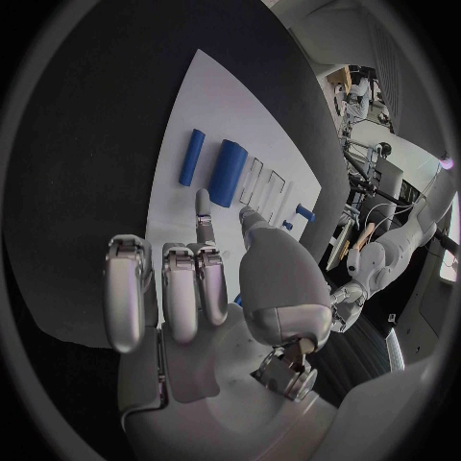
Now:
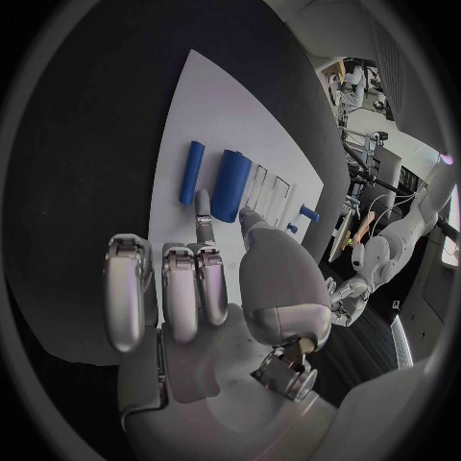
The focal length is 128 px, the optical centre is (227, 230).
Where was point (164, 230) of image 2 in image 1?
[164, 210]
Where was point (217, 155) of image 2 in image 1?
[216, 144]
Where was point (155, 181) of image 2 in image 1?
[158, 163]
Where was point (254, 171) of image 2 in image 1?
[250, 163]
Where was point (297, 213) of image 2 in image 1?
[293, 211]
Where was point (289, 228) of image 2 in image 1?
[284, 225]
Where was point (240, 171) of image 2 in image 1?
[236, 159]
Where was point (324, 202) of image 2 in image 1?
[321, 205]
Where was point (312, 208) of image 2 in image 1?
[309, 209]
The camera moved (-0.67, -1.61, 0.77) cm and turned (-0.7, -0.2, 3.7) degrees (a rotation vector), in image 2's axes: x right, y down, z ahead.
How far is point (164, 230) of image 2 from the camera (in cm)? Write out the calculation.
Match in image 1: (164, 210)
Lens distortion: too large to triangulate
Estimated depth ~ 13.8 cm
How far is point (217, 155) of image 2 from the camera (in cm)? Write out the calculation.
Match in image 1: (216, 144)
Lens distortion: too large to triangulate
Estimated depth ~ 13.7 cm
